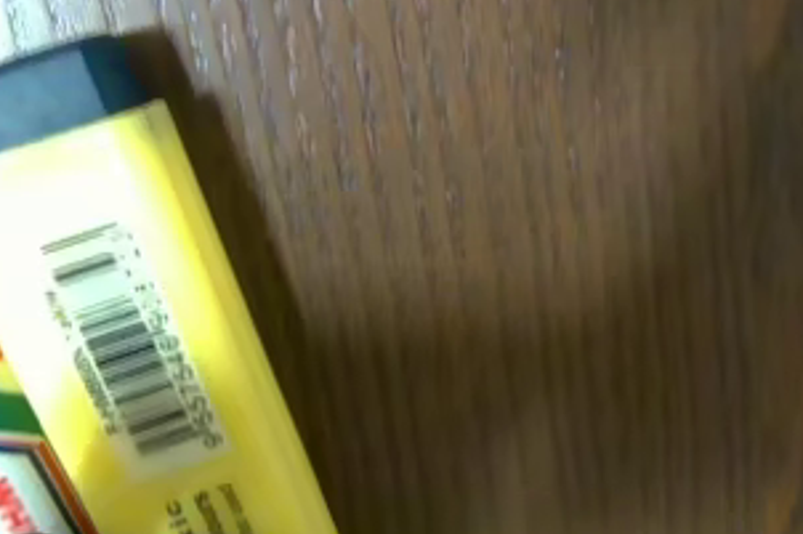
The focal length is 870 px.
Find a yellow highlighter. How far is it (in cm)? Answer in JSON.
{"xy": [59, 189], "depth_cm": 8.6}
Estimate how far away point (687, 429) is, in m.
0.123
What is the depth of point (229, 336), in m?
0.095
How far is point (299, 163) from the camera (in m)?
0.103
